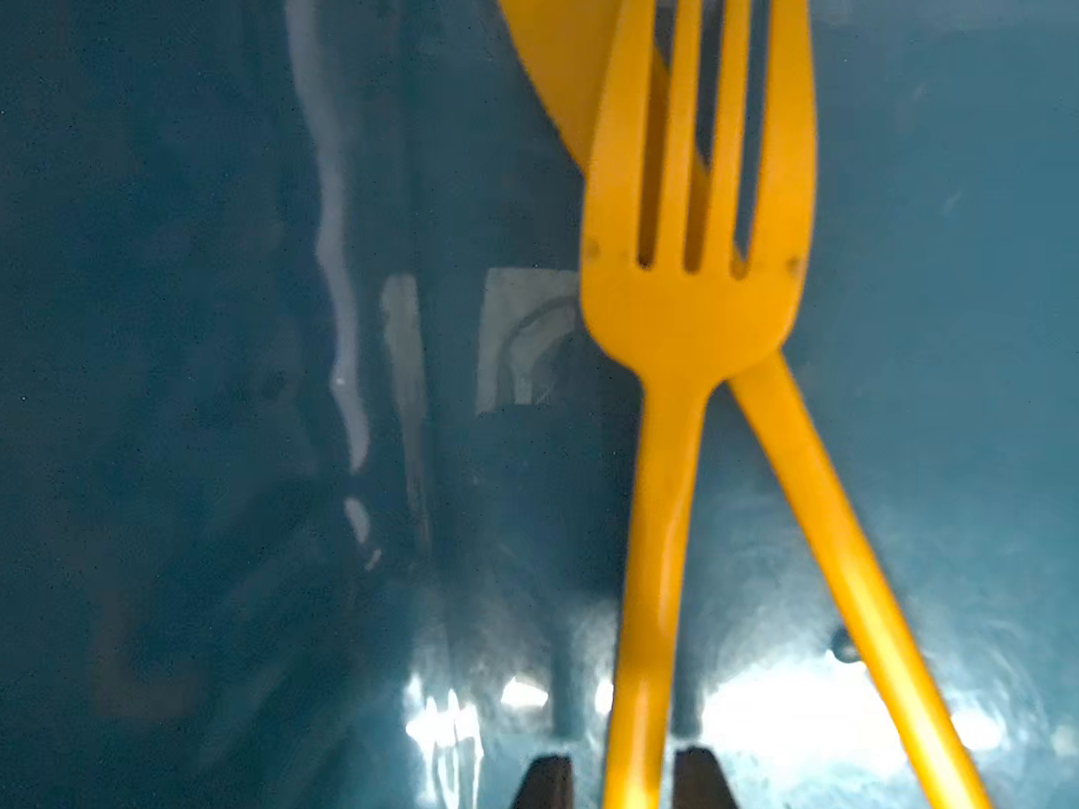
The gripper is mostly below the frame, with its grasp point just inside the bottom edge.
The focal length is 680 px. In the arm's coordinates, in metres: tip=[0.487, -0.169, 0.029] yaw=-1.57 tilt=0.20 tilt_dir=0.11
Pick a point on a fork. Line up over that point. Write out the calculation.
Fork: pixel (688, 306)
Spot straight below the gripper: (605, 799)
Error right in the picture ≈ 0.010 m
Error up in the picture ≈ 0.064 m
Picture right, in the arm's axes = (cos(yaw), sin(yaw)) = (cos(-1.57), sin(-1.57)) = (0.001, -1.000)
Picture up, in the arm's axes = (-sin(yaw), cos(yaw)) = (1.000, 0.001)
Move = error right × picture right + error up × picture up = 0.010 × (0.001, -1.000) + 0.064 × (1.000, 0.001) = (0.064, -0.010) m
Goal = tip + move = (0.487, -0.169) + (0.064, -0.010) = (0.551, -0.179) m
Distance to move = √(0.064² + (-0.010)²) = 0.065 m
Lined up before the move (within 0.02 m)? 0.065 ≥ 0.02, so no
